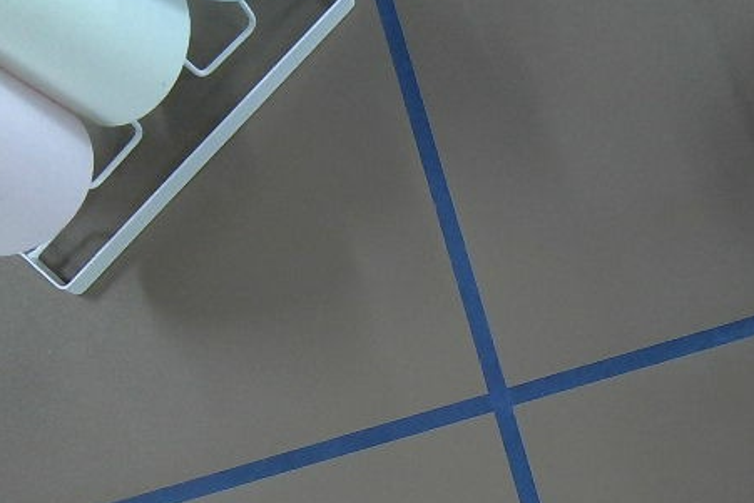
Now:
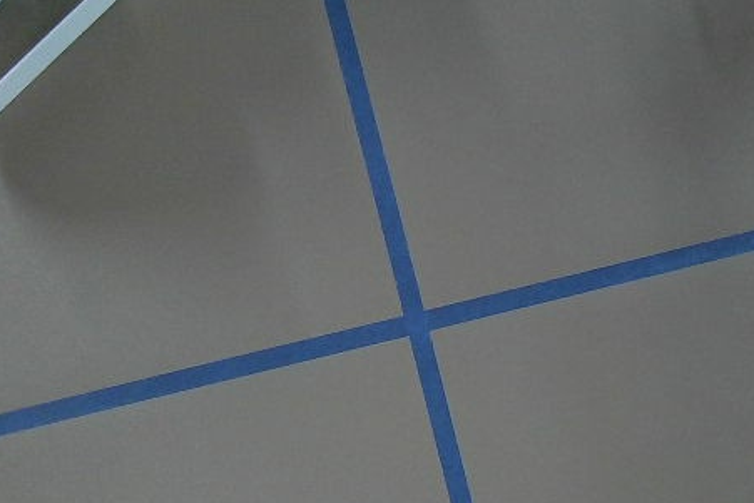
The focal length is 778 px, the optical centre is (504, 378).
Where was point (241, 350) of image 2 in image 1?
[346, 430]
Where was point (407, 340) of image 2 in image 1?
[492, 415]
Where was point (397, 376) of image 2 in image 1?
[484, 449]
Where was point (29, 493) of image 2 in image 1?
out of view
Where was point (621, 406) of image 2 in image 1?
[693, 469]
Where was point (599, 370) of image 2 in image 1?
[670, 436]
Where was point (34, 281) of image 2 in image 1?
[167, 377]
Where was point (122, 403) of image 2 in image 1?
[244, 482]
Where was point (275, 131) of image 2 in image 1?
[370, 236]
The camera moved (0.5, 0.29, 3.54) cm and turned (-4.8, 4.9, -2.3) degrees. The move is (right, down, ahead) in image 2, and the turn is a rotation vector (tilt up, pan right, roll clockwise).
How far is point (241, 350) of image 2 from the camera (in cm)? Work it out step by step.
Same point in image 1: (346, 430)
Lens distortion: small
With the camera's turn undone = (346, 430) rotated by (4.8, -4.9, 2.3) degrees = (275, 357)
Shift in x = 275 - 241 = 34 px
Pixels from centre = 275 - 504 = -229 px
Depth = (focal length * move right - pixels from centre * move ahead) / shift = (778 * 0.5 - (-229) * 3.54) / 34 = (389 - (-810.66)) / 34 = 1199.66 / 34 = 35.3 cm
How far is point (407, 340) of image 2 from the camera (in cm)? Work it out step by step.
Same point in image 1: (492, 415)
Lens distortion: small
With the camera's turn undone = (492, 415) rotated by (4.8, -4.9, 2.3) degrees = (425, 348)
Shift in x = 425 - 407 = 18 px
Pixels from centre = 425 - 504 = -79 px
Depth = (focal length * move right - pixels from centre * move ahead) / shift = (778 * 0.5 - (-79) * 3.54) / 18 = (389 - (-279.66)) / 18 = 668.66 / 18 = 37.1 cm
